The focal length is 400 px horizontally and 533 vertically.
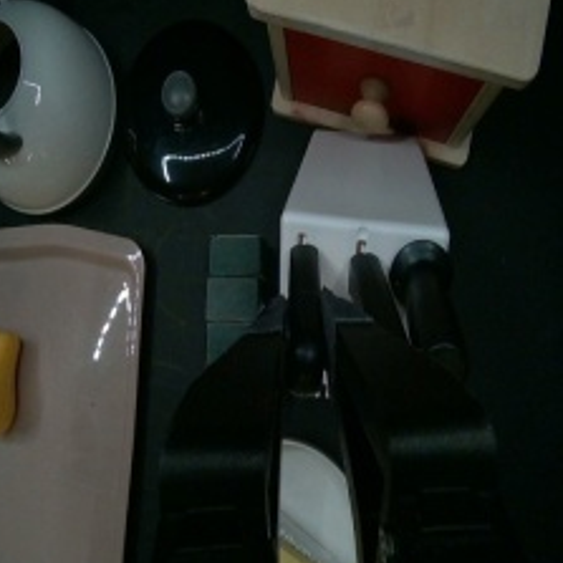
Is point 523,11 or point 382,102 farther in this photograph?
point 382,102

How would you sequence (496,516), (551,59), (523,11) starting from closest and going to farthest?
(496,516) < (523,11) < (551,59)

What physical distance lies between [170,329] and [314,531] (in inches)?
5.92

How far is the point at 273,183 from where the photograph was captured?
30.3cm

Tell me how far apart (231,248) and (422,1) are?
6.16 inches

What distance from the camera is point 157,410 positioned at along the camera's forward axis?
30.0 centimetres

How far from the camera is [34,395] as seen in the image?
30.6cm

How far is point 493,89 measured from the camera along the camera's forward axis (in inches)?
8.52

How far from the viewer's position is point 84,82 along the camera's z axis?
0.277 metres

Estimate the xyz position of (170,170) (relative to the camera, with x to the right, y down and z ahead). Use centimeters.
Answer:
(-8.3, -6.2, 29.4)

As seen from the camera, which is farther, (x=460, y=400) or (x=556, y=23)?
(x=556, y=23)

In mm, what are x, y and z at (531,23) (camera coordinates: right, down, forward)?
(124, -95, 190)

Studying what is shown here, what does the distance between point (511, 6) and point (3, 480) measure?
16.05 inches

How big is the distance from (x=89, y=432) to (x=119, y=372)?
41 mm

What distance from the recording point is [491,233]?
0.938 feet

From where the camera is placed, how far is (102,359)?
302 millimetres

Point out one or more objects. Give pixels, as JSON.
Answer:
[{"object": "block", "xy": [364, 200]}]

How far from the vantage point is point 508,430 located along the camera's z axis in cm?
27.4
